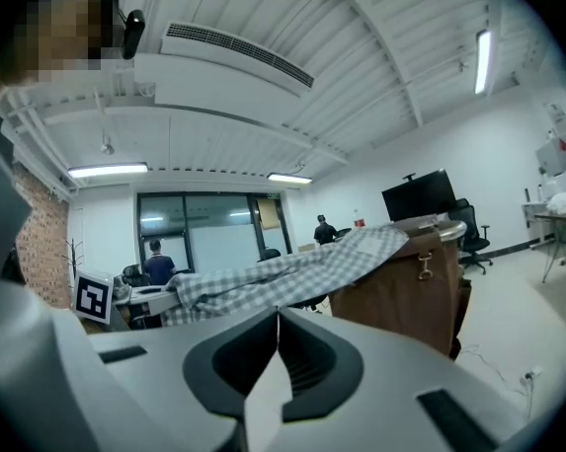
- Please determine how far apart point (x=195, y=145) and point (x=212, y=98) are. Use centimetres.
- It's about 115.9cm.
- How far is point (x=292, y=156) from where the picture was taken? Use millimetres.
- It's roughly 3038mm from the lens.
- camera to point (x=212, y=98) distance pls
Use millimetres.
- I'd estimate 1113mm.
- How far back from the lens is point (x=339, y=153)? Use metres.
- Maybe 3.117m.
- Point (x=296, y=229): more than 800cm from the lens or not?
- No.
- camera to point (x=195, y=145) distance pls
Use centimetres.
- Somewhere near 201.7cm.
